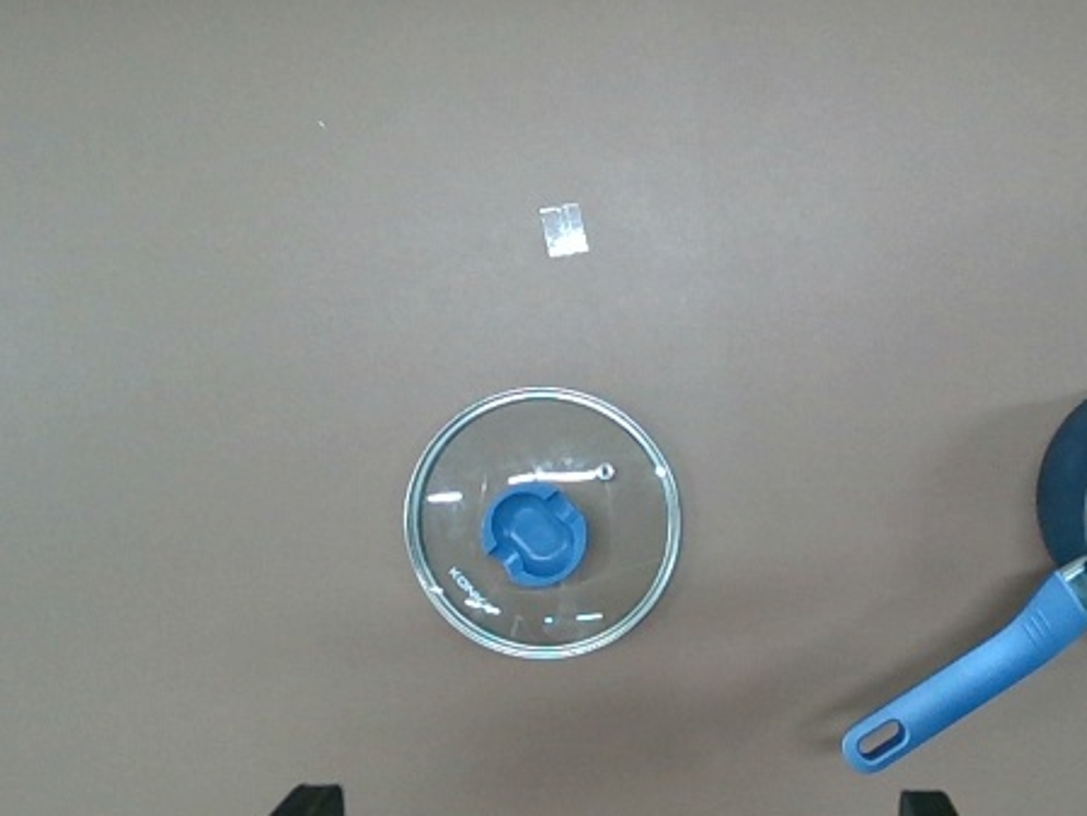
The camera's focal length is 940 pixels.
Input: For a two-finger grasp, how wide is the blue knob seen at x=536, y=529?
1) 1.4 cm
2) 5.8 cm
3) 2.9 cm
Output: 2)
